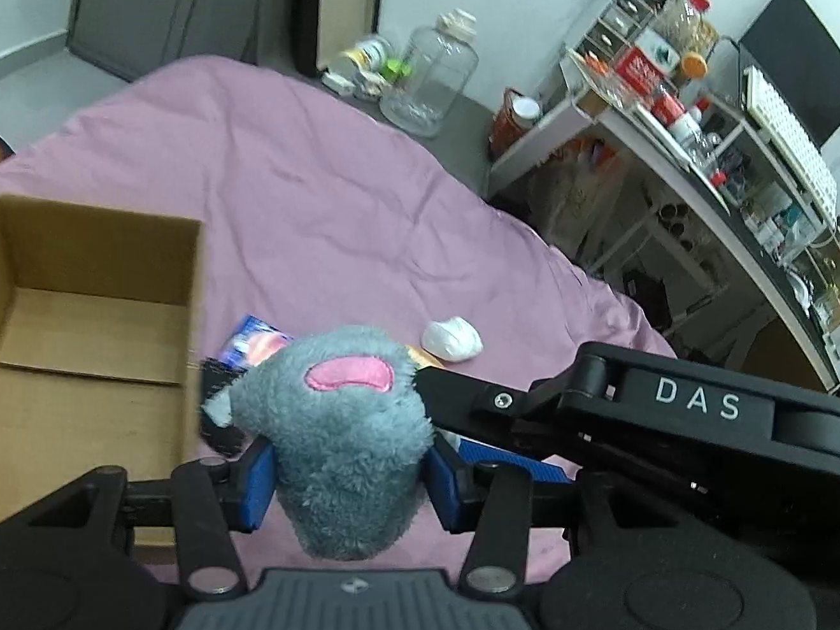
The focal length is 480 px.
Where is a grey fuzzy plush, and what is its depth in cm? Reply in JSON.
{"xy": [352, 448], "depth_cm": 12.4}
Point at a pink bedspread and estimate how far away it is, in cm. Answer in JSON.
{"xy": [331, 220], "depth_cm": 48.1}
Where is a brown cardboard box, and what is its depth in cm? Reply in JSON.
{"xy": [62, 367], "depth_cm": 28.6}
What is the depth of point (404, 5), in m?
0.902
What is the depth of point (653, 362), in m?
0.086
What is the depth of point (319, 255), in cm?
44.9
